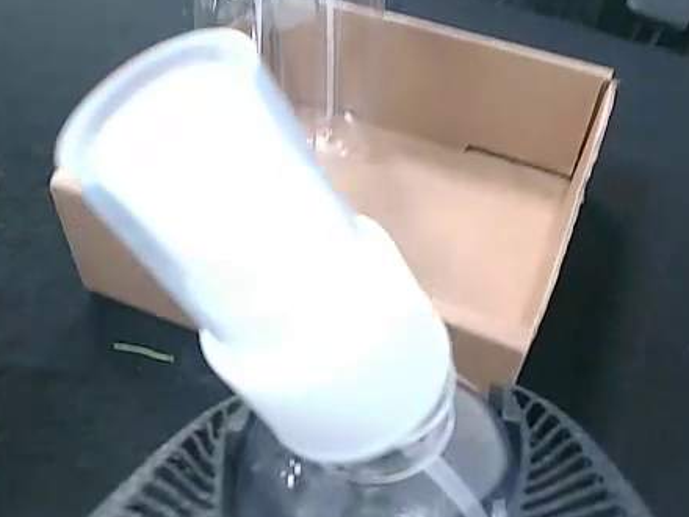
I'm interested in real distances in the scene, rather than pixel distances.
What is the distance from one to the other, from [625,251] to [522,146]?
0.063 m

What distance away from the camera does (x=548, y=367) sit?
9.42 inches

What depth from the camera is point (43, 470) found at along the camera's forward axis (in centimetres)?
21.0

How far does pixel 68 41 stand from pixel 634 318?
0.968 ft

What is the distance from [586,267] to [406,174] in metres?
0.084

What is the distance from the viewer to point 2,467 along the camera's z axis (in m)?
0.211

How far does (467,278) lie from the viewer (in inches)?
10.38

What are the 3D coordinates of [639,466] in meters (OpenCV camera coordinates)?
(0.092, 0.064, 0.215)

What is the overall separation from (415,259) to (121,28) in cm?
20.9

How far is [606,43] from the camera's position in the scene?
38.1 centimetres

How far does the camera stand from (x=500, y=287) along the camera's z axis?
0.855ft

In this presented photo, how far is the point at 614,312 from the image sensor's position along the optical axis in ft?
0.840

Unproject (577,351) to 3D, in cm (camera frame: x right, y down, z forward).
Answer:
(8.1, 3.2, 24.4)

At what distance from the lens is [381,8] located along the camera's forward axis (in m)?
0.281

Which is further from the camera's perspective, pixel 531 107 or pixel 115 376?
pixel 531 107

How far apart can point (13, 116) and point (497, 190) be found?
0.213m

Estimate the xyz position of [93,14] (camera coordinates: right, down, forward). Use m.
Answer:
(-0.130, -0.126, 0.379)

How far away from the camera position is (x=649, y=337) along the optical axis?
24.9 cm

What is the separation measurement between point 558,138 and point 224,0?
0.146 m

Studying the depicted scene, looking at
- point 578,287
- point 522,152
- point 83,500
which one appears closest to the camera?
point 83,500

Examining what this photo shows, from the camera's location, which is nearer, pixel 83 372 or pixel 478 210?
pixel 83 372

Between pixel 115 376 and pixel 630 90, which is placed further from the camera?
pixel 630 90

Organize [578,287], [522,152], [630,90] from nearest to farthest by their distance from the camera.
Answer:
[578,287], [522,152], [630,90]
